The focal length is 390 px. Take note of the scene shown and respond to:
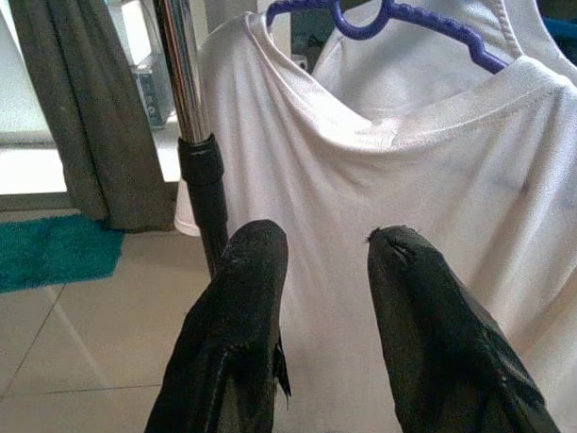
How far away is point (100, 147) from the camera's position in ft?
3.436

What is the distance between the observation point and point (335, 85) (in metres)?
0.370

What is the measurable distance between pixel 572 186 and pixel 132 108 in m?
1.032

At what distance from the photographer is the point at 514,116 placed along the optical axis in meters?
0.196

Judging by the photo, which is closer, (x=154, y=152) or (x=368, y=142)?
(x=368, y=142)

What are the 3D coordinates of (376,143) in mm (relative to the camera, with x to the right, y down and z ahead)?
(58, -48, 251)

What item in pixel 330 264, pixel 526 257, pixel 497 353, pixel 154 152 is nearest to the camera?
pixel 497 353

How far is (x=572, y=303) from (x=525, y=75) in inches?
5.02

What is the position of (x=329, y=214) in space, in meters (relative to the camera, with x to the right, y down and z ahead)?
(0.034, -0.001, 0.315)

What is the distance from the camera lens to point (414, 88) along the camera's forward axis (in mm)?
323

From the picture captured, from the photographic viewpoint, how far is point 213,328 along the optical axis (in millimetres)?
63

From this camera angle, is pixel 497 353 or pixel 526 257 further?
pixel 526 257

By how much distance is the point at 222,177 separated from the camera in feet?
0.969

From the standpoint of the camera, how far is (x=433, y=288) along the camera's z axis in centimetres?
6.8

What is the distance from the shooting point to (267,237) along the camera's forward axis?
8.7cm

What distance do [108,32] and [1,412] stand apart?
35.09 inches

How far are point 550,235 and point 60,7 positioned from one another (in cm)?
105.1

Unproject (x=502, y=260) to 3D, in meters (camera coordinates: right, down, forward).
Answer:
(0.132, 0.027, 0.232)

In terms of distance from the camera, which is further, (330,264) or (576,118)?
(330,264)

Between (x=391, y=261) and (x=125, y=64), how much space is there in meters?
1.068

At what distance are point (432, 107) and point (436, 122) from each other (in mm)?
11

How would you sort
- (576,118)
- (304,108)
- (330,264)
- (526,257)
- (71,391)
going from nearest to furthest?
(576,118)
(526,257)
(304,108)
(330,264)
(71,391)

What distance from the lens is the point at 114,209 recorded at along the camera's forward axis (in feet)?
3.827
